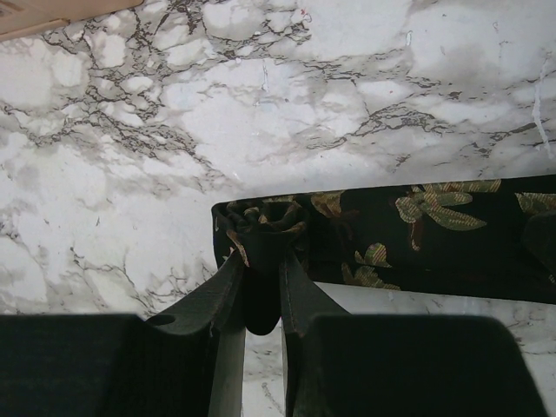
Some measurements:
Measured from the camera, pixel (103, 88) is 23.1 centimetres away.
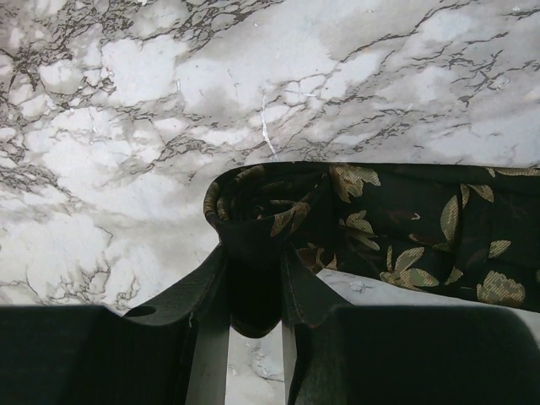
Measured from the camera, pixel (448, 108) is 16.0 centimetres away.
